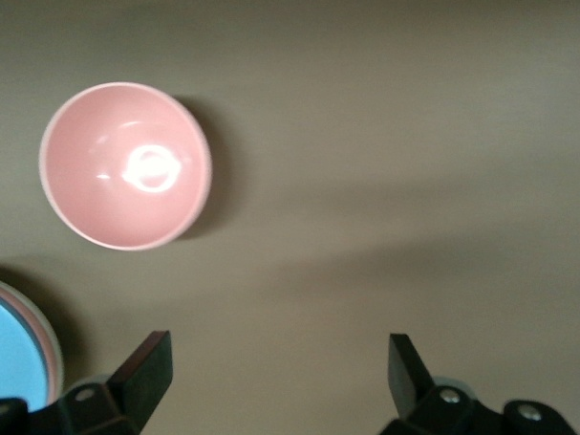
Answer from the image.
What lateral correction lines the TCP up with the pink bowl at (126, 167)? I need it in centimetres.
left: 15.3cm
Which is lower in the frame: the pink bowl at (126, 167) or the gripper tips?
the gripper tips
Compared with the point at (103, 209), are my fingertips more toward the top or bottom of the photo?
bottom
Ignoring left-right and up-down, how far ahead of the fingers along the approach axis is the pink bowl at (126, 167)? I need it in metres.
about 0.183m
